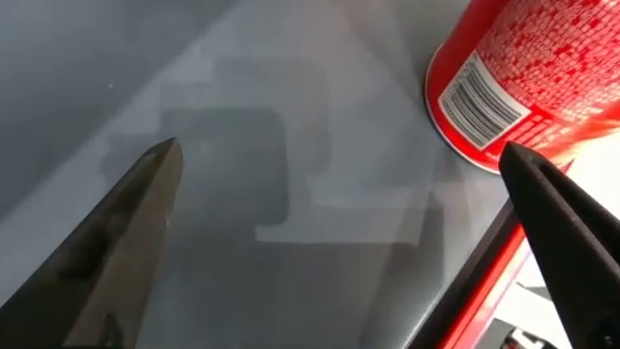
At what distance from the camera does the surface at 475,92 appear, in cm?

about 13.0 centimetres

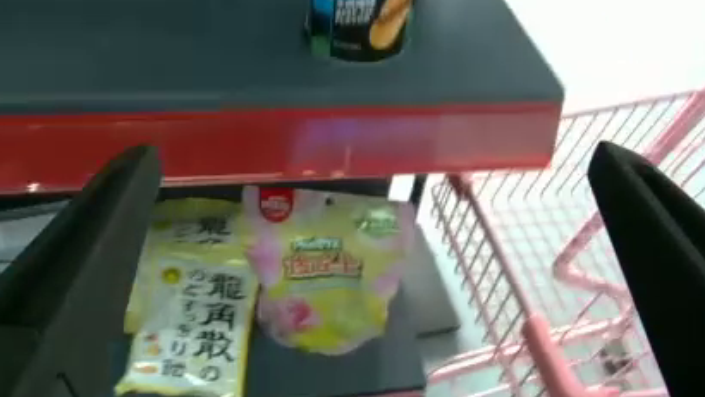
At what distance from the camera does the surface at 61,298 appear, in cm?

about 8.1 centimetres

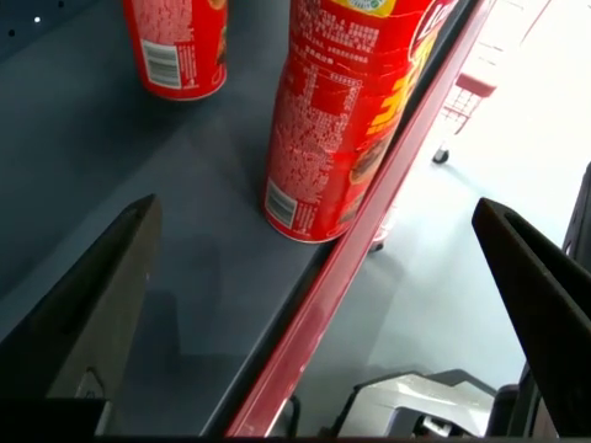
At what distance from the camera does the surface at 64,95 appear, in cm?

about 30.9 centimetres

